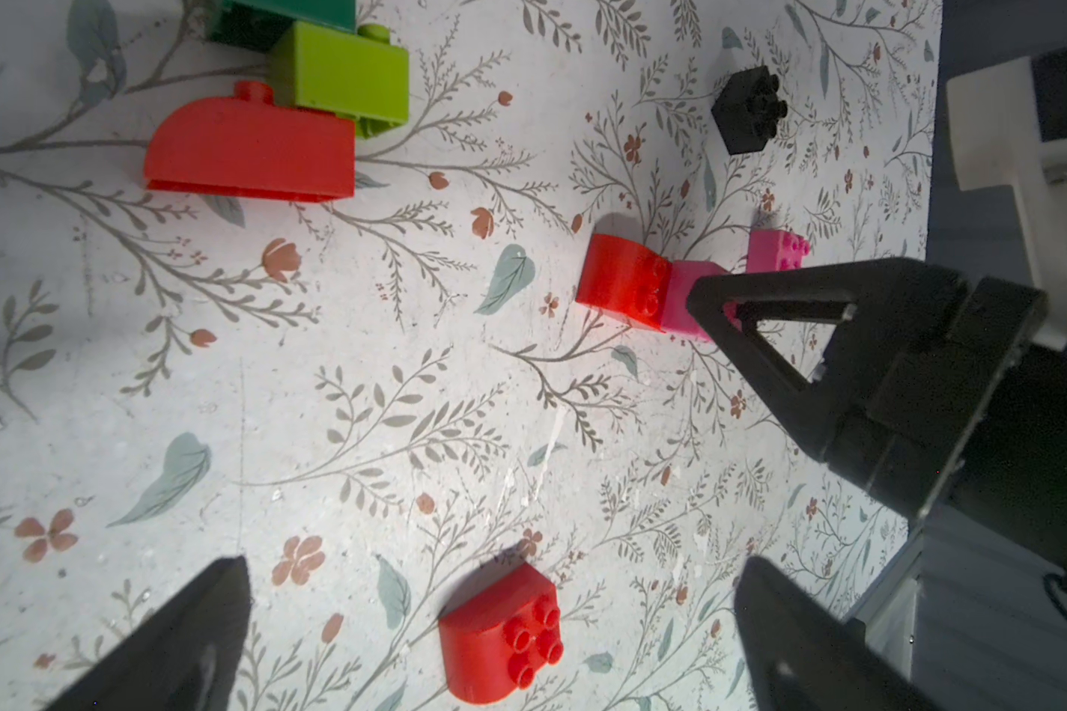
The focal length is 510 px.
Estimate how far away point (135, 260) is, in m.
0.135
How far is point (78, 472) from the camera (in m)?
0.132
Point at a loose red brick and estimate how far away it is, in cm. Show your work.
Pixel: (499, 633)
Edge pixels: (447, 677), (558, 604)
Span in pixels = sqrt((558 - 447)**2 + (677 - 604)**2) = 133 px
True span ~ 5.2 cm
Distance from the camera = focal length * true span / span in pixels = 510 * 5.2 / 133 = 19.9 cm
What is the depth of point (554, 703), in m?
0.249
